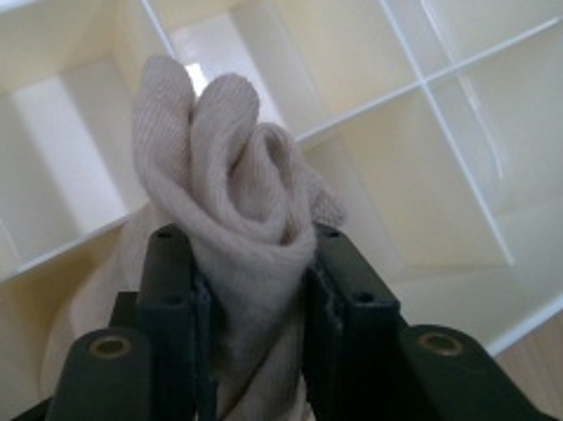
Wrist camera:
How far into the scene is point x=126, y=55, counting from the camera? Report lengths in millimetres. 154 mm
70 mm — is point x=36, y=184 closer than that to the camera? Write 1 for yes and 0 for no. 0
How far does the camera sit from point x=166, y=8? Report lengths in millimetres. 158 mm
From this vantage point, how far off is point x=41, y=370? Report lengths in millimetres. 139 mm
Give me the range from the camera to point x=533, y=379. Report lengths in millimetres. 211 mm
